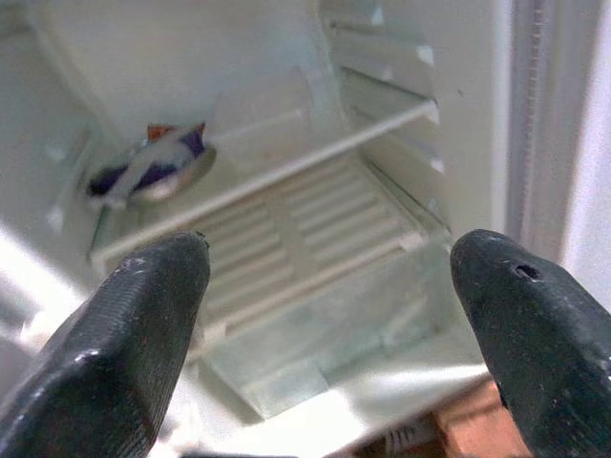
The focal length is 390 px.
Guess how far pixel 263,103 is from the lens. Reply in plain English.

About 42 cm from the camera.

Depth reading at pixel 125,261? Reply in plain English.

Maybe 7 cm.

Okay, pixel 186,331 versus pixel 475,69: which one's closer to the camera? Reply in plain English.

Closer: pixel 186,331

